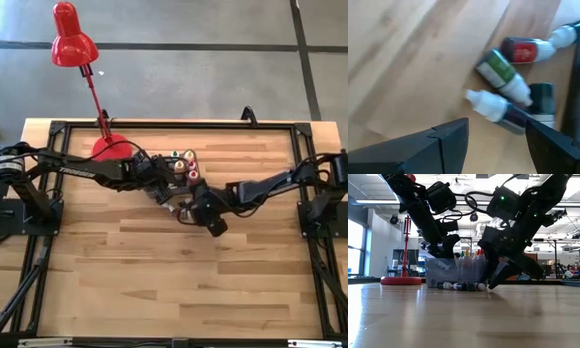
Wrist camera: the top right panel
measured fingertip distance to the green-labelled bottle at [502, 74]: 3.2 centimetres.
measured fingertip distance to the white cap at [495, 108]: 1.0 centimetres.
